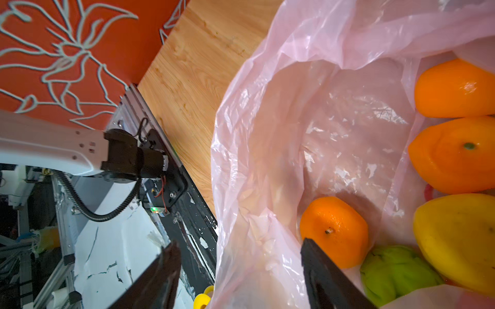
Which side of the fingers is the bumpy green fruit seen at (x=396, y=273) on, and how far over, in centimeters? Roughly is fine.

15 centimeters to the right

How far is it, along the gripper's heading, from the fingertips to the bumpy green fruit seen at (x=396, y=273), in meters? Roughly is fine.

0.04 meters

